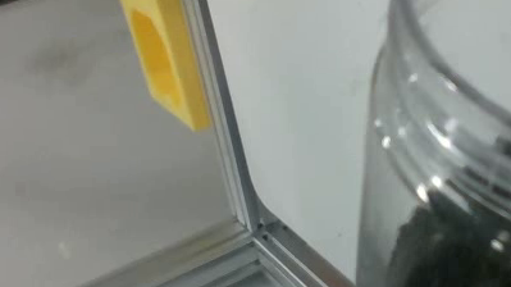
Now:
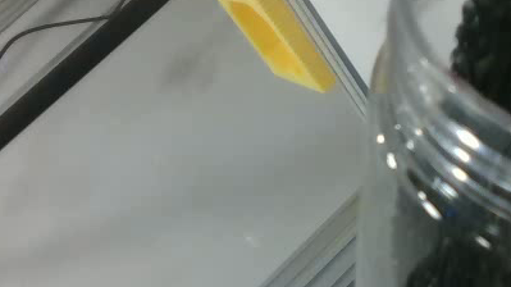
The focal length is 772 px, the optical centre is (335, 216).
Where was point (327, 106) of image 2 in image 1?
[189, 148]
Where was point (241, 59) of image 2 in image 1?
[119, 72]
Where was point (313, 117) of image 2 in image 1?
[172, 152]
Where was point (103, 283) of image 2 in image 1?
out of view
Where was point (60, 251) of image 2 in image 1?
out of view
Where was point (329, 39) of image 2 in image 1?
[219, 82]
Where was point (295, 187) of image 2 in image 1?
[129, 213]
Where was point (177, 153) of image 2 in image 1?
[17, 137]
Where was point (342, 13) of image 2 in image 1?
[243, 60]
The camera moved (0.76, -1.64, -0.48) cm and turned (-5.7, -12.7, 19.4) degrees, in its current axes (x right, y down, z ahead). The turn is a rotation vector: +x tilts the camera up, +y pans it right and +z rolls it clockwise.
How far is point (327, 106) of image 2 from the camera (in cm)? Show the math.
Match in image 1: (189, 148)
Lens distortion: small
With the camera's turn undone = (189, 148) rotated by (5.7, 12.7, -19.4) degrees = (331, 97)
Parallax in y = 97 - 106 = -9 px, too small to triangulate
Estimated depth ≈ 132.1 cm
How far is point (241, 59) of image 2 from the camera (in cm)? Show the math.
Match in image 1: (119, 72)
Lens distortion: small
With the camera's turn undone = (119, 72) rotated by (5.7, 12.7, -19.4) degrees = (243, 50)
Parallax in y = 50 - 59 = -9 px, too small to triangulate
Estimated depth ≈ 163.2 cm
